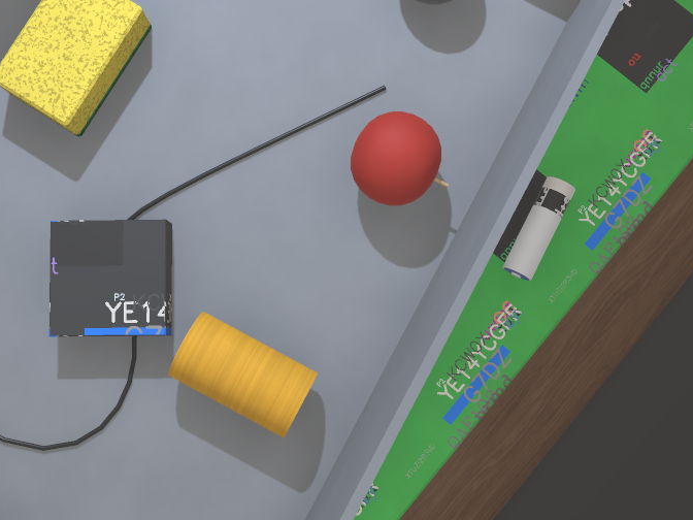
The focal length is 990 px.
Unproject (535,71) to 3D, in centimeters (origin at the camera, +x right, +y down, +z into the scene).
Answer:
(13.2, -13.2, 69.8)

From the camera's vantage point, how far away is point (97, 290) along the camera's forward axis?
0.650m

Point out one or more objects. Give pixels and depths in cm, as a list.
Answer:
- sponge (72, 57): 65.2 cm
- battery (538, 228): 67.1 cm
- cylinder (241, 374): 63.0 cm
- box (110, 278): 65.1 cm

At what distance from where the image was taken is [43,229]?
683 millimetres

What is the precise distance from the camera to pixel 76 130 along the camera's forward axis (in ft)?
2.205

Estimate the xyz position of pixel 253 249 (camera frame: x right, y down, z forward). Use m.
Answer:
(-0.065, -0.008, 0.684)

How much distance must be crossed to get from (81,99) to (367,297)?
0.235 meters

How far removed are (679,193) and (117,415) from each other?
1.037 m

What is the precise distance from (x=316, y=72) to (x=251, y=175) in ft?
0.283

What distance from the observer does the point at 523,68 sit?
69.8cm

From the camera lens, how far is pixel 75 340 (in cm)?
67.7

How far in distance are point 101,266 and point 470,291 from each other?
288mm

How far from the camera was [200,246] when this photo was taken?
68.4 cm

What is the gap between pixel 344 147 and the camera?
691 millimetres

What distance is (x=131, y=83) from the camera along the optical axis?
69.2 cm
